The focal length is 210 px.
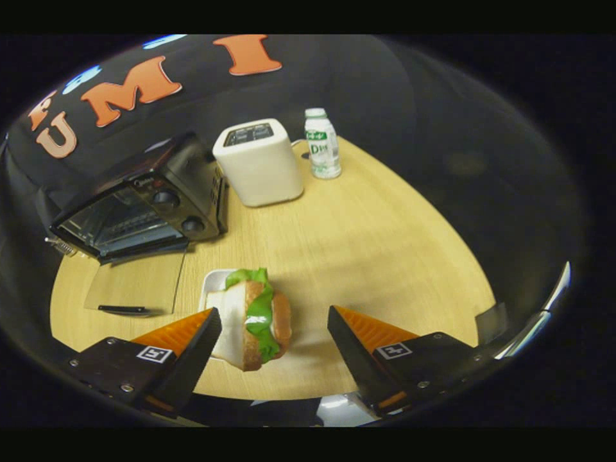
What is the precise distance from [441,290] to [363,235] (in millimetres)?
158

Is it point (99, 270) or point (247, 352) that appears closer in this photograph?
point (247, 352)

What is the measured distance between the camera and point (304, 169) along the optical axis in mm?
468

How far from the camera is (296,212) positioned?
37.1 cm

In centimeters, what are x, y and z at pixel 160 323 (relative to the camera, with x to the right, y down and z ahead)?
(-23.0, 17.1, 24.3)

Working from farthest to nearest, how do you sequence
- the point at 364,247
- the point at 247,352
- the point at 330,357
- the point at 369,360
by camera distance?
the point at 364,247 > the point at 330,357 > the point at 247,352 > the point at 369,360

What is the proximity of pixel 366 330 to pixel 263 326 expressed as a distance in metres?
0.071

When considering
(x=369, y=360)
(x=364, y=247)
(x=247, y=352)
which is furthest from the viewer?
(x=364, y=247)

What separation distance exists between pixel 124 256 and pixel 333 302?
1.440 feet

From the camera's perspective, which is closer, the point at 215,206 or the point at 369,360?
the point at 369,360

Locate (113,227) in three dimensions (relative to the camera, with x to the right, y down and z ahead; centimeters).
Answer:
(-46.9, -1.7, 35.0)

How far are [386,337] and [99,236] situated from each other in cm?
57.9

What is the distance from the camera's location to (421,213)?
342 mm

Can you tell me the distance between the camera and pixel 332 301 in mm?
258

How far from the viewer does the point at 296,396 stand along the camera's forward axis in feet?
0.591

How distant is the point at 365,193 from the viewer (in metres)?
0.393

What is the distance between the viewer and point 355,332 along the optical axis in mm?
102

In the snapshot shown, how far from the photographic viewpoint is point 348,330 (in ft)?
0.349

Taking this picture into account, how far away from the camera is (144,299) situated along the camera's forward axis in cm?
27.4

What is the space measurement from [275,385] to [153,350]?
0.209 metres

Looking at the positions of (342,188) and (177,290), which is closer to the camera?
(177,290)

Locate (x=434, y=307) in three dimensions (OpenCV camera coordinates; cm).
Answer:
(18.1, 11.5, 23.5)

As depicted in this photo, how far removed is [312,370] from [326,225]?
0.249m
